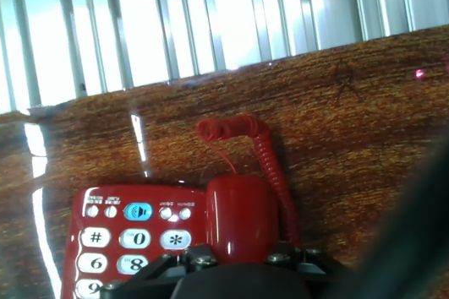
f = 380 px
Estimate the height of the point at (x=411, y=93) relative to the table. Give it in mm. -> 0 mm
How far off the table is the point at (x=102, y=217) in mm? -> 30 mm
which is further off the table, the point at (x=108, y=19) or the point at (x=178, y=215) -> the point at (x=178, y=215)
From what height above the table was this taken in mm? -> 321 mm
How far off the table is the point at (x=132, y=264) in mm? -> 38 mm
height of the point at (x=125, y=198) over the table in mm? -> 25 mm
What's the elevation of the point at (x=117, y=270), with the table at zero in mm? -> 39 mm
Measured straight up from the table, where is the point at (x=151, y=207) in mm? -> 28 mm
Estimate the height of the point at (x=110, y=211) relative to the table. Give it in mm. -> 28 mm
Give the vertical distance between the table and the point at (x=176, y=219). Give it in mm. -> 30 mm
